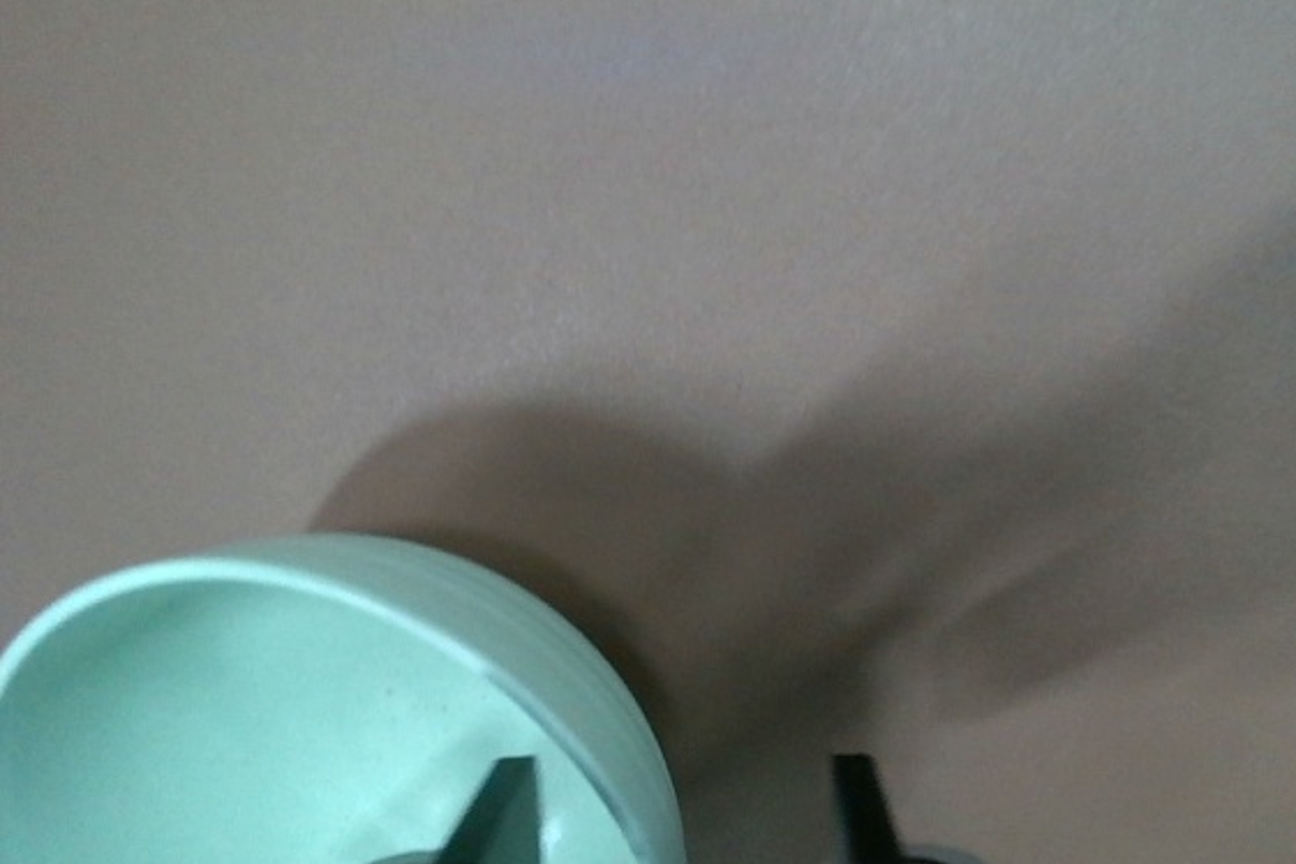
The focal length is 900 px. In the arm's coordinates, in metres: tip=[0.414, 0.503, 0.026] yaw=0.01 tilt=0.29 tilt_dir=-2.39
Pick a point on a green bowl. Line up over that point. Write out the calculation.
Green bowl: pixel (264, 717)
Where the gripper would land: (686, 793)
Offset right in the picture ≈ -0.089 m
Offset up in the picture ≈ 0.004 m
Picture right, in the arm's axes = (cos(yaw), sin(yaw)) = (cos(0.01), sin(0.01)) = (1.000, 0.010)
Picture up, in the arm's axes = (-sin(yaw), cos(yaw)) = (-0.010, 1.000)
Move = offset right × picture right + offset up × picture up = -0.089 × (1.000, 0.010) + 0.004 × (-0.010, 1.000) = (-0.089, 0.003) m
New position = tip + move = (0.414, 0.503) + (-0.089, 0.003) = (0.325, 0.506) m
Distance to move = √((-0.089)² + 0.003²) = 0.089 m
Lined up before moving (within 0.02 m)? 0.089 ≥ 0.02, so no
